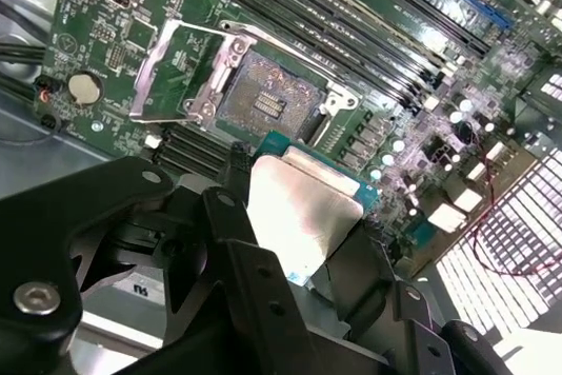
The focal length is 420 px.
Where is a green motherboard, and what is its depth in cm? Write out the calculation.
Pixel: (398, 79)
Opposite edges: (40, 113), (514, 113)
Apparent size = 514 - 40 = 474 px
Physical size ≈ 32.8 cm
Distance from the camera = focal length * physical size / apparent size = 420 * 32.8 / 474 = 29.1 cm
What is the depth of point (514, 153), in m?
0.284
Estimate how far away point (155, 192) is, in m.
0.099
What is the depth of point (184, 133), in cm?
29.5
